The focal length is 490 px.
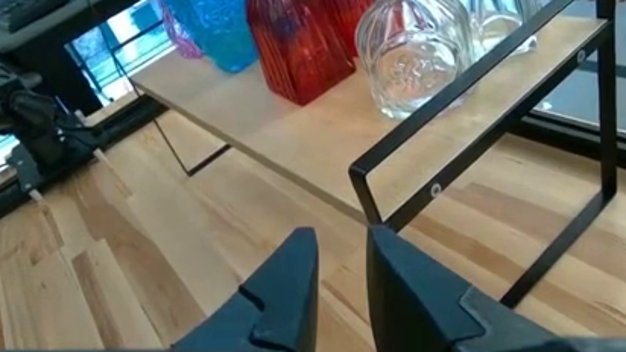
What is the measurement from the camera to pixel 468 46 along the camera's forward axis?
0.28 meters

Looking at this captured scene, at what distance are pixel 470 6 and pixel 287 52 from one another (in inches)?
4.67

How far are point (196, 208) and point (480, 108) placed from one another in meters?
0.37

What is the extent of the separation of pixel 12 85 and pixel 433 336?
0.74 m

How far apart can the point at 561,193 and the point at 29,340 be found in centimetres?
51.1

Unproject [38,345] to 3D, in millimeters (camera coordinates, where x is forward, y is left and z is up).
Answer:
(471, 268, -165)

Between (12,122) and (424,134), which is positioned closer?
(424,134)

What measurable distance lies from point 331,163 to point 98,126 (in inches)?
25.50

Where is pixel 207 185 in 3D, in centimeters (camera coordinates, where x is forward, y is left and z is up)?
(59.0, 12.8, -1.2)

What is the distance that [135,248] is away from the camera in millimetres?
540

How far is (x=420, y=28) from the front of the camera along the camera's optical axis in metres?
0.27

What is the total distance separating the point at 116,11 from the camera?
110.3 cm

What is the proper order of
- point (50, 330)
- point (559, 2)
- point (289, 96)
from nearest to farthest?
point (559, 2)
point (289, 96)
point (50, 330)

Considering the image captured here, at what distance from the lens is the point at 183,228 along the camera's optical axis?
538 mm

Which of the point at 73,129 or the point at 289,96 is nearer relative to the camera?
the point at 289,96

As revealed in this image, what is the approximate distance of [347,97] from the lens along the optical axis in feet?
1.10

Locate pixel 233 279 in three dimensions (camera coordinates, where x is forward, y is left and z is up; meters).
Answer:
(0.453, 0.074, -0.096)

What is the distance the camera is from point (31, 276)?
56.3 cm

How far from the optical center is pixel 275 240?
0.47 m

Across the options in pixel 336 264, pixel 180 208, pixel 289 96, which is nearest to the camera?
pixel 289 96

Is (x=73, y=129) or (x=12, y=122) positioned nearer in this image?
(x=12, y=122)

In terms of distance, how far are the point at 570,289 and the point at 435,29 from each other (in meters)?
0.20

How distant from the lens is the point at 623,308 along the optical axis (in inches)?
12.50
